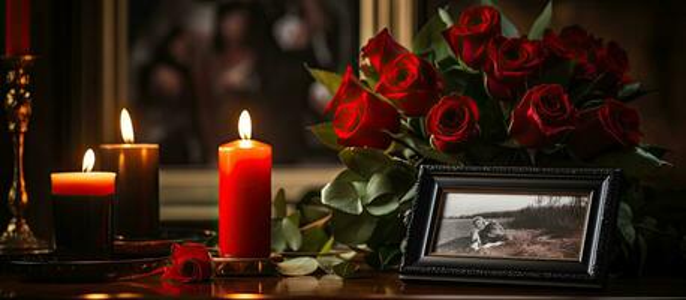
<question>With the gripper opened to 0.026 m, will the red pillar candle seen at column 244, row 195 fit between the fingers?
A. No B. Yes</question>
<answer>A</answer>
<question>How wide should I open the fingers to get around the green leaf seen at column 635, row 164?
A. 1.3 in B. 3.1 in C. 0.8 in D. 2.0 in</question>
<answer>A</answer>
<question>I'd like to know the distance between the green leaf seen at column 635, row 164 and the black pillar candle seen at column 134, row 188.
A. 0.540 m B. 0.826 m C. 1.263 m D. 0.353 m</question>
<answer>A</answer>
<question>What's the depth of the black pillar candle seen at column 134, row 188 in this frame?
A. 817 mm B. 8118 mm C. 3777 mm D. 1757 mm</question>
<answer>D</answer>
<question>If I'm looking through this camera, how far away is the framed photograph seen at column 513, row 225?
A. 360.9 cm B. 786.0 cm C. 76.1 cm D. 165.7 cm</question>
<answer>D</answer>
